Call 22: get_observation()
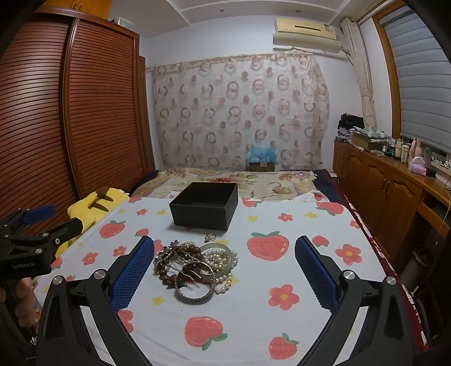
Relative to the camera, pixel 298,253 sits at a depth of 9.6 centimeters.
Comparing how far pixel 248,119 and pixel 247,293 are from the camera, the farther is pixel 248,119.
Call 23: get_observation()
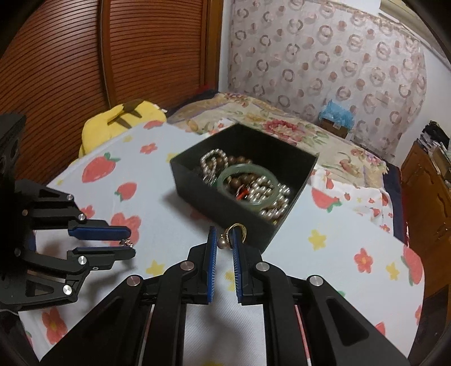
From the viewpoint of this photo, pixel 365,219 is 19.7 centimeters away.
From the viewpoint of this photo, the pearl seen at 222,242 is 12.0 centimeters away.
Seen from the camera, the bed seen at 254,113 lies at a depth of 111.7 centimeters.
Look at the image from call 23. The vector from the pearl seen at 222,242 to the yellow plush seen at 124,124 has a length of 64.0 centimeters.
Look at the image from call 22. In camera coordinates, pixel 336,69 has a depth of 149.5 centimeters.
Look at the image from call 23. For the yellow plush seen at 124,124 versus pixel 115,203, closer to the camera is pixel 115,203.
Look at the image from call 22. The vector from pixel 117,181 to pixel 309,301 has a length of 127.1 centimeters.
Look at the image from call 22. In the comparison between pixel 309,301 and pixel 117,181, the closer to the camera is pixel 309,301.
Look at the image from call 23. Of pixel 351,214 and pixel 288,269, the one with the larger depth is pixel 351,214.
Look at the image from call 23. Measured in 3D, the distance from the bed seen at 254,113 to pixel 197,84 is 46.5 centimeters.
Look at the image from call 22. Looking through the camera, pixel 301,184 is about 123.0 centimeters away.
